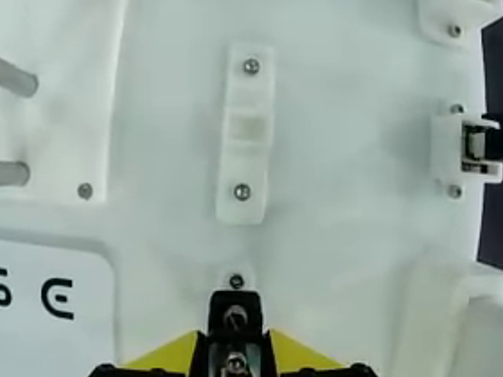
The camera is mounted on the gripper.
Determine the physical width of the small white bracket at pixel <248, 97>.

16mm or so.

real length of the small white bracket at pixel <248, 97>?

That's around 59mm.

How far is the small white bracket at pixel <248, 97> from me, looking through this camera?

Approximately 120mm.

